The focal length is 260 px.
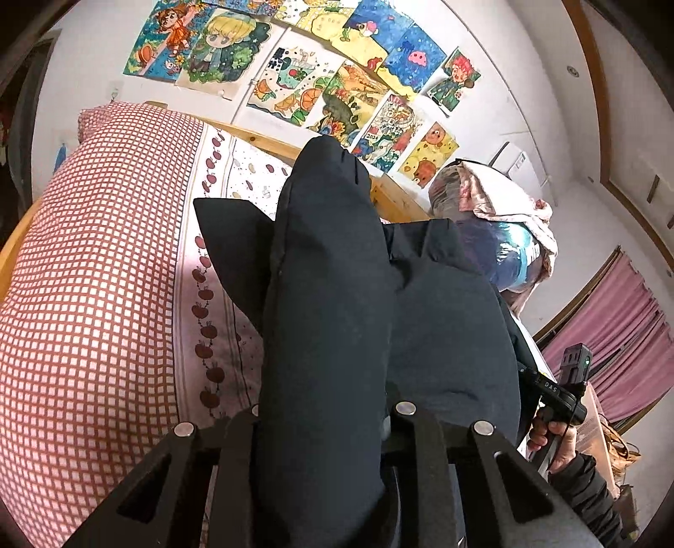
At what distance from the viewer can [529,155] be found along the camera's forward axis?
1.388m

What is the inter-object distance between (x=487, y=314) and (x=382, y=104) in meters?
1.179

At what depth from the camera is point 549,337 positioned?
86.93 inches

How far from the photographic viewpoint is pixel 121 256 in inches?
7.79

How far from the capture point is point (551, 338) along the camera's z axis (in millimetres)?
2198

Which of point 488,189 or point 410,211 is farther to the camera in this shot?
point 410,211

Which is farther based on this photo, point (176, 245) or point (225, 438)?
point (176, 245)

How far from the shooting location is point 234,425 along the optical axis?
0.228ft

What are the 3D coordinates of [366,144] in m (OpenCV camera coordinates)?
(0.163, -0.715, 1.099)

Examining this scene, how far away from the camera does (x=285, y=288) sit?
0.305 ft

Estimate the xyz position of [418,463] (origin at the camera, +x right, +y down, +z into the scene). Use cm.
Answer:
(2.2, 4.4, 5.4)

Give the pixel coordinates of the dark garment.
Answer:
(328, 295)

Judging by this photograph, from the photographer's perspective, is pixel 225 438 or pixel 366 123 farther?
pixel 366 123

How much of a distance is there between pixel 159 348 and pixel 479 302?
0.900ft

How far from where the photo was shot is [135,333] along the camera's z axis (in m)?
0.185

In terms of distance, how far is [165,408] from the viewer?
0.173 metres

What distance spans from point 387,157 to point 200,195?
44.41 inches

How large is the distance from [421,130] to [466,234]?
758mm

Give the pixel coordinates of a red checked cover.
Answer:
(92, 295)
